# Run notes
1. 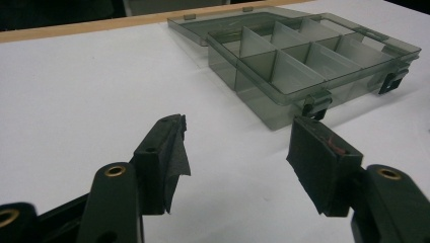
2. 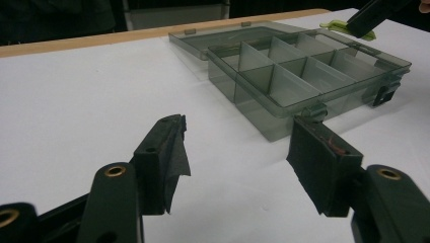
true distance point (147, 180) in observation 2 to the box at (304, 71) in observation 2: 14 inches.
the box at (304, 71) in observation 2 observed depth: 14 inches.
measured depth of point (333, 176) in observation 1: 3 inches.
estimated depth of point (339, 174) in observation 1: 3 inches.
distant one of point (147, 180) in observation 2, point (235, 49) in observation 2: Point (235, 49) in observation 2.
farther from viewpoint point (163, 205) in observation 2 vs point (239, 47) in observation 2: Point (239, 47) in observation 2.
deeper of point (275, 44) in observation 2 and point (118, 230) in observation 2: Point (275, 44) in observation 2.
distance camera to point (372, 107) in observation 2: 14 inches.
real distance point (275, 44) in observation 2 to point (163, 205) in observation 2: 16 inches.
